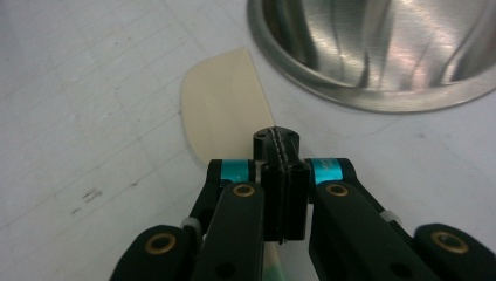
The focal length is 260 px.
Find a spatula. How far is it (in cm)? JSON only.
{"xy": [226, 105], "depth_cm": 12.5}
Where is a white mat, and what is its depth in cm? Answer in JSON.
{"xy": [88, 117], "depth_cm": 13.5}
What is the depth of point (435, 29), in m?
0.117
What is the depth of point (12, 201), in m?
0.121
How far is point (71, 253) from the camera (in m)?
0.107
